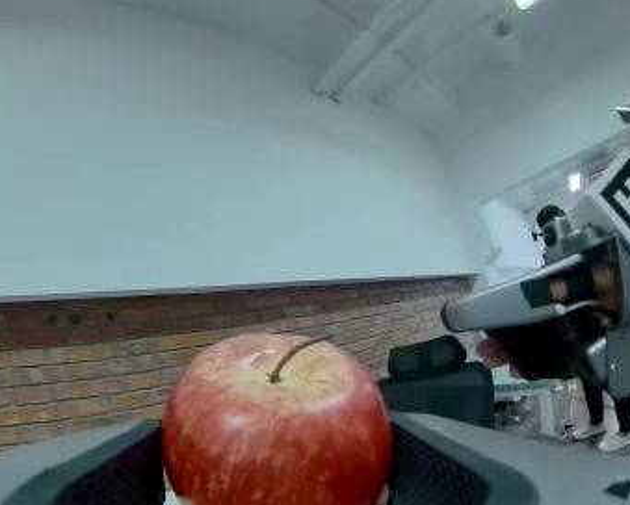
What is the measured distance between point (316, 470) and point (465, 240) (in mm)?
3062

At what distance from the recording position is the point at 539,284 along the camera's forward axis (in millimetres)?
165

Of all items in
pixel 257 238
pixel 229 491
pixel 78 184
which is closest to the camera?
pixel 229 491

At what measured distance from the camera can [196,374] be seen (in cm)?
6.9

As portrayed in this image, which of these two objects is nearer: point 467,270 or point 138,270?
point 138,270

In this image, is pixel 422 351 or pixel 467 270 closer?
pixel 422 351

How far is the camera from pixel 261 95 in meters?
1.475

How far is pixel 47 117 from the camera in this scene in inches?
27.42

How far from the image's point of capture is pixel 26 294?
0.521m

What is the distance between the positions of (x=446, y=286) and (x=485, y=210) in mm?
1121

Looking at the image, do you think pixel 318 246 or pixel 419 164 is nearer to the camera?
pixel 318 246

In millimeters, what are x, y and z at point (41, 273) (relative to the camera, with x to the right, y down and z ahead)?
(-746, 34, 564)

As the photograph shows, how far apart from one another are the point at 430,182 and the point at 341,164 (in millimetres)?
1293

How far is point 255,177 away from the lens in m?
1.210

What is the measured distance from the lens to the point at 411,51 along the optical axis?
2136 millimetres

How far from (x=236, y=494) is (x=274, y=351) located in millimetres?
40

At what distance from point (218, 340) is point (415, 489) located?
3.351 ft

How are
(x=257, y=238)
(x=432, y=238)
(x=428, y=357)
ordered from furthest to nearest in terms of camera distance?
(x=432, y=238), (x=428, y=357), (x=257, y=238)

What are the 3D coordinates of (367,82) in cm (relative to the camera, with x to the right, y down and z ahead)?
(47.5, -149.5, 233.7)

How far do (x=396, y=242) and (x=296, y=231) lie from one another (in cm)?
79.4

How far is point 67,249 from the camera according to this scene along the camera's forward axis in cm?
63.4

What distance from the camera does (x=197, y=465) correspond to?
52 millimetres

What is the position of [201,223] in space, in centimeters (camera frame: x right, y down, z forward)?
(-40.2, -11.0, 95.8)
